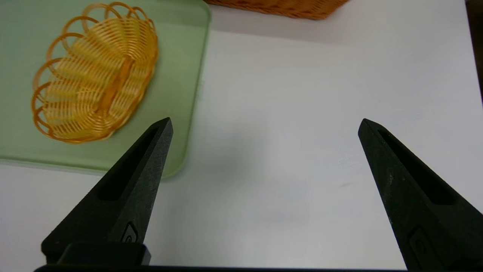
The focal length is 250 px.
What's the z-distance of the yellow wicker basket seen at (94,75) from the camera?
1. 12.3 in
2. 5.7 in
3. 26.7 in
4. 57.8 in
1
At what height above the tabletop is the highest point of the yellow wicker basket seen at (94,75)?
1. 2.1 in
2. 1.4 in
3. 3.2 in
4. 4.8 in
1
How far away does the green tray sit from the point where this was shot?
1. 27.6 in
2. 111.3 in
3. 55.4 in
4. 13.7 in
4
